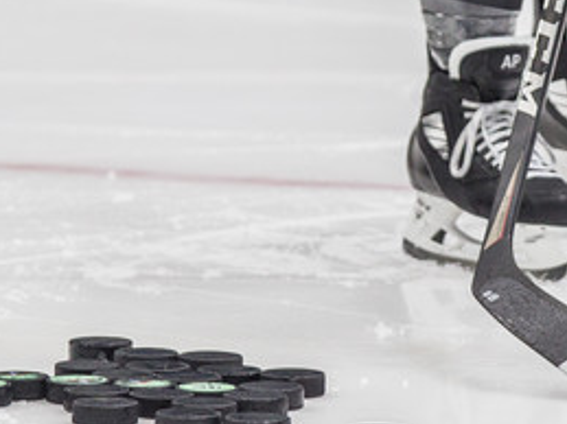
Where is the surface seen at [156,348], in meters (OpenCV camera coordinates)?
(-0.11, 0.12, 5.02)

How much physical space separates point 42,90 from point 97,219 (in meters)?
1.81

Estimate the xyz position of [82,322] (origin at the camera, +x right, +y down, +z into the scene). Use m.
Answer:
(-0.20, 0.11, 5.45)

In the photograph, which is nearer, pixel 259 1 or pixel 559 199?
pixel 559 199

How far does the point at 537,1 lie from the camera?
6753 mm

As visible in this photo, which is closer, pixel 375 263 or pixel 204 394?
pixel 204 394

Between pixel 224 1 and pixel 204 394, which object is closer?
pixel 204 394

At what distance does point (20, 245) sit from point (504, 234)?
122 cm

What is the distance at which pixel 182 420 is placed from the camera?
4.38 meters

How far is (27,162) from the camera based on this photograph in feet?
24.3

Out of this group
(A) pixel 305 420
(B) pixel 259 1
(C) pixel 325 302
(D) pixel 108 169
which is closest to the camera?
(A) pixel 305 420

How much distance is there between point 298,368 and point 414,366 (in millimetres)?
196

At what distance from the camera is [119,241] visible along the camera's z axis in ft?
20.9

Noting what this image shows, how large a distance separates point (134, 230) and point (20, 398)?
6.08 feet

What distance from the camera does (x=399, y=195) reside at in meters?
7.10

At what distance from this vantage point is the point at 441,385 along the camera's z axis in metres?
4.92

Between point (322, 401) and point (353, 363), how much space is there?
0.34 m

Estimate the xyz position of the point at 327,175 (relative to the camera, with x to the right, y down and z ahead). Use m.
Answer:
(0.06, -0.05, 7.32)

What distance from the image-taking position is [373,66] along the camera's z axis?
8867 millimetres

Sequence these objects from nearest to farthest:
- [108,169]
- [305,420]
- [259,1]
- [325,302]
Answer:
[305,420]
[325,302]
[108,169]
[259,1]

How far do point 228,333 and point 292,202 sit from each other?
1.55 m

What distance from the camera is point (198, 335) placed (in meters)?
5.35

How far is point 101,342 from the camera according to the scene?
5024 millimetres
